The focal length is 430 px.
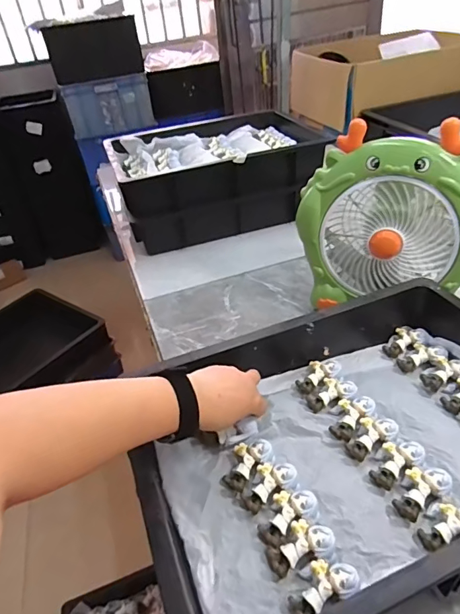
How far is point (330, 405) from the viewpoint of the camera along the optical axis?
0.531m

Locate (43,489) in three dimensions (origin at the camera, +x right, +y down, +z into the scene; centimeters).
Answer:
(-12.2, 12.0, 28.0)

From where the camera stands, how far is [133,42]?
1.998m

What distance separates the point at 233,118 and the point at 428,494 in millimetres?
939

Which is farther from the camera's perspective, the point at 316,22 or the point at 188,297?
the point at 316,22

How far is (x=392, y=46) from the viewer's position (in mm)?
1166

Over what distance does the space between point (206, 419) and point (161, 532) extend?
10.0 cm

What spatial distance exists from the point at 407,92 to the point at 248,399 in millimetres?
1062

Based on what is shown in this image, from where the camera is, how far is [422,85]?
3.714 ft

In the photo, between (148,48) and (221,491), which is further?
(148,48)

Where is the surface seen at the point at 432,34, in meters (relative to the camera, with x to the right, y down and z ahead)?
(0.551, -0.740, 1.160)

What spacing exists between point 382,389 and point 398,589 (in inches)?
10.73

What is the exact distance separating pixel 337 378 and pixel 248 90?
1944 millimetres

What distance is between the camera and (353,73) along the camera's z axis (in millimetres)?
1116

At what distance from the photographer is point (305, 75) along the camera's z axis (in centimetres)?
140.9

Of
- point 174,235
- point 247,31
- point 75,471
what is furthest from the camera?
point 247,31

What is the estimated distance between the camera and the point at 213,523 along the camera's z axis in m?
0.425

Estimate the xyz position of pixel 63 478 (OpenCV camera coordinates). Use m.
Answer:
(-0.115, 0.117, 0.293)

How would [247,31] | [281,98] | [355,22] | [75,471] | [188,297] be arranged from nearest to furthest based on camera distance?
[75,471], [188,297], [281,98], [247,31], [355,22]

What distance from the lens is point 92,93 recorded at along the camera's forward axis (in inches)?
82.13

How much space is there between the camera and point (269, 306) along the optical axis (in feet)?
2.388

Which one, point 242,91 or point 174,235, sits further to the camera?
point 242,91

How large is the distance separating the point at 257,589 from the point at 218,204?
67.2cm
